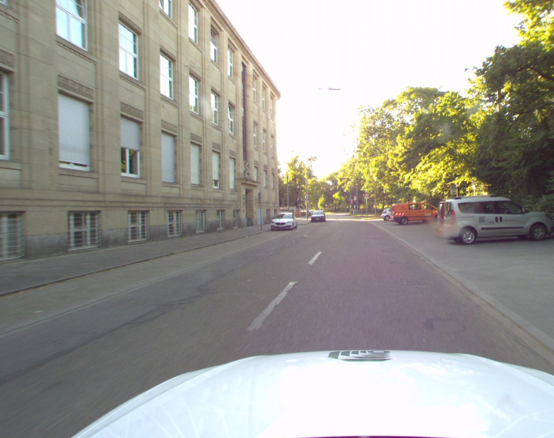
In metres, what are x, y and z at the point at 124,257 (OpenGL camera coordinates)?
(-4.84, -1.23, -13.94)

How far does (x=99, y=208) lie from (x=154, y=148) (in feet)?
16.5

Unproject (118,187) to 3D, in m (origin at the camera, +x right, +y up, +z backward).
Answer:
(-6.41, 1.36, -17.62)

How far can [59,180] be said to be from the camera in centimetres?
1479

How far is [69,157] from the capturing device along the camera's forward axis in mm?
15547

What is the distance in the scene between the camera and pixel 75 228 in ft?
50.7

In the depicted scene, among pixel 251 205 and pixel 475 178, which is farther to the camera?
pixel 251 205

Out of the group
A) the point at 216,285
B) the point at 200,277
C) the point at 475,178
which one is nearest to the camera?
the point at 216,285

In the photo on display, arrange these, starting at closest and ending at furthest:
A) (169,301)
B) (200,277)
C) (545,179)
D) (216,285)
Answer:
1. (169,301)
2. (216,285)
3. (200,277)
4. (545,179)

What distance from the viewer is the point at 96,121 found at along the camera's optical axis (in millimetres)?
16518

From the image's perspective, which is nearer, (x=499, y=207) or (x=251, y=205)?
(x=499, y=207)

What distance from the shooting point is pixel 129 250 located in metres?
16.4

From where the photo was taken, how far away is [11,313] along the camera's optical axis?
7196 millimetres

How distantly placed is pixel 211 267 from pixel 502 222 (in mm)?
10728

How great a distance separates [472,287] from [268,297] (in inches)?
150

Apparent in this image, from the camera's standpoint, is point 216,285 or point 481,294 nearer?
point 481,294

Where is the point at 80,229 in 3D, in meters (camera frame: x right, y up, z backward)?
(-6.93, -0.35, -15.65)

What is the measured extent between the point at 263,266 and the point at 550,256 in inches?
314

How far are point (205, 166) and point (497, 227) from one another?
18.7 metres

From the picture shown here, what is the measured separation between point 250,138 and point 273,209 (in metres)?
9.80

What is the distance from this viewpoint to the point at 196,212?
24.6 meters

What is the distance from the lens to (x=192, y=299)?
7321mm

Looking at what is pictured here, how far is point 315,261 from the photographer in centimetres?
1114
